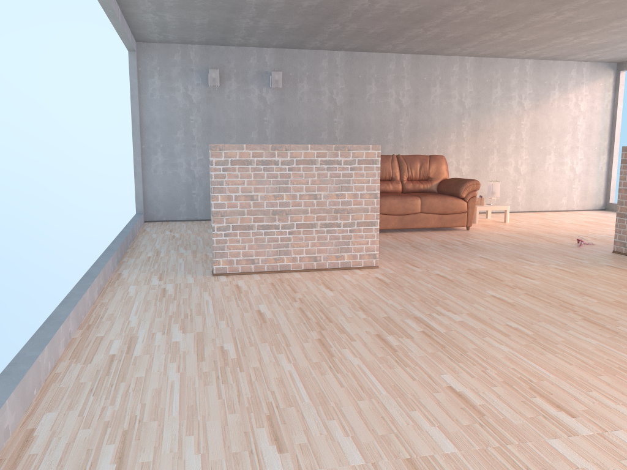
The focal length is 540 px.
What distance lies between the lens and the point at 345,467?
1736mm

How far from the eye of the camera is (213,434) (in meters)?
1.94

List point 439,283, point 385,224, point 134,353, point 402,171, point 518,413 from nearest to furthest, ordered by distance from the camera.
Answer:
point 518,413 < point 134,353 < point 439,283 < point 385,224 < point 402,171

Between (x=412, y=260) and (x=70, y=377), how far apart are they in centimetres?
333

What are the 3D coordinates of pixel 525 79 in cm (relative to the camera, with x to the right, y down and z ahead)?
(340, -250, 874)

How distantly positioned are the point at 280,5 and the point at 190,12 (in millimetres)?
1016

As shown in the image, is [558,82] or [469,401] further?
[558,82]

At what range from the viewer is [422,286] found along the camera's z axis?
409cm

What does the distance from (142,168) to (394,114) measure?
3821 millimetres

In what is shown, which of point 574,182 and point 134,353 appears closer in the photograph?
point 134,353

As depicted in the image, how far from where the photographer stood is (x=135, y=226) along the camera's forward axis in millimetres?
6521

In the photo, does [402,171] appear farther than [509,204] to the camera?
No

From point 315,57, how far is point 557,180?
180 inches

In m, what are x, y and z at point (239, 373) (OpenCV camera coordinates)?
(-0.34, 0.63, 2.48)

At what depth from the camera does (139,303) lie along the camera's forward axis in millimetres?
3602

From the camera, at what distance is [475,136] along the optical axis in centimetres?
869

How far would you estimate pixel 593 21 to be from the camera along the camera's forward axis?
616 centimetres

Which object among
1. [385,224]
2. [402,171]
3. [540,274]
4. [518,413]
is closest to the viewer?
[518,413]

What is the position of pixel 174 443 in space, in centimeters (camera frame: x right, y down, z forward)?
(-48, 72, 188)

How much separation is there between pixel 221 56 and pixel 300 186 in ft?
13.2

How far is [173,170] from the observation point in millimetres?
7734

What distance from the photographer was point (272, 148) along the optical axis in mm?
4362

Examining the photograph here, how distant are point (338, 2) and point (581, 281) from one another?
3457 mm
